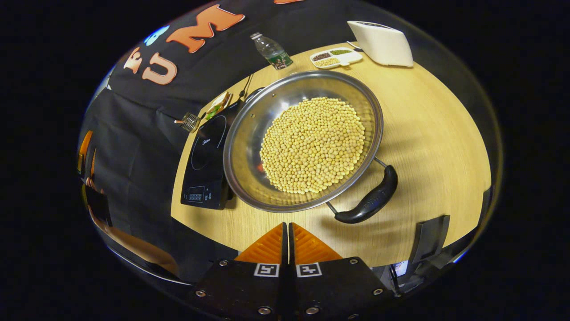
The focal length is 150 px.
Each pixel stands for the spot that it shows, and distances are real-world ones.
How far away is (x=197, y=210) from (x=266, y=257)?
43.5cm

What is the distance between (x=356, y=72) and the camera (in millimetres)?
260

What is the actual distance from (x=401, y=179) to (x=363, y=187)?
6.3 centimetres

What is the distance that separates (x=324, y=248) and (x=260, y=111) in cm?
29.0

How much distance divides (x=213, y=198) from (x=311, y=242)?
244 millimetres

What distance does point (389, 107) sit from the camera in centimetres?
19.7

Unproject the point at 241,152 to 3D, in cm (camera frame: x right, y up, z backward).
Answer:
(-7.7, 4.7, -26.5)

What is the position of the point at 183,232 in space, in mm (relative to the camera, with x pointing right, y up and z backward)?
(-629, -423, -698)

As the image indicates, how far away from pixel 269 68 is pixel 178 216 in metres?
0.840

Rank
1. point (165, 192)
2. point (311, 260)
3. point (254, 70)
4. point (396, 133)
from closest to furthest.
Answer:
point (311, 260) < point (396, 133) < point (254, 70) < point (165, 192)

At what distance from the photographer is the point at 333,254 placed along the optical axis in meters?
0.082

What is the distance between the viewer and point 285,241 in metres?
0.106

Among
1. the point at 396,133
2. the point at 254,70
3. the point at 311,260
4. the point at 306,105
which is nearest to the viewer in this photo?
the point at 311,260

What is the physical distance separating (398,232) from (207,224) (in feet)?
1.467

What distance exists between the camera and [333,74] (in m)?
0.169

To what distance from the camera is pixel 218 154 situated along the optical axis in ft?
1.050

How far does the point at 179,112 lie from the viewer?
27.70 inches

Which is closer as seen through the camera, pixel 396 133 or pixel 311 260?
pixel 311 260

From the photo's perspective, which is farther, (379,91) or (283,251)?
(379,91)

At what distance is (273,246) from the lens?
9.7 centimetres

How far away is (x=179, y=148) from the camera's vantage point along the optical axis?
0.948 m

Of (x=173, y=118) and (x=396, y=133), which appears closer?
(x=396, y=133)

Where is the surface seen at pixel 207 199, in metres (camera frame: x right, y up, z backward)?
(-0.165, -0.064, -0.290)
